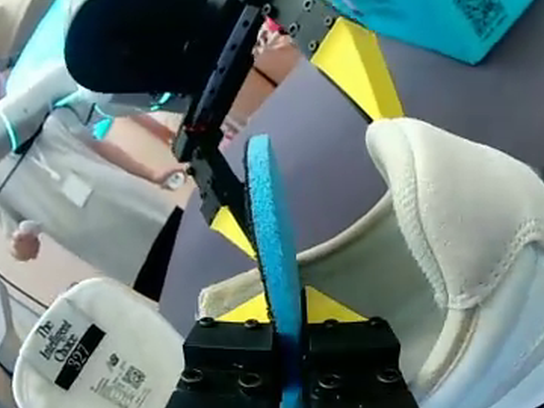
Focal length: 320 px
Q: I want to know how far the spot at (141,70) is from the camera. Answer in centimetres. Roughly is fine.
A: 15
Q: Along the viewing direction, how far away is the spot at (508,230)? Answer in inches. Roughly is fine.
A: 2
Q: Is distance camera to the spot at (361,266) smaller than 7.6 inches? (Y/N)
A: Y
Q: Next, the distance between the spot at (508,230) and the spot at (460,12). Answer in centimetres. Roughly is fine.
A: 22
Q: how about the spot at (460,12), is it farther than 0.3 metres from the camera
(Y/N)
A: N
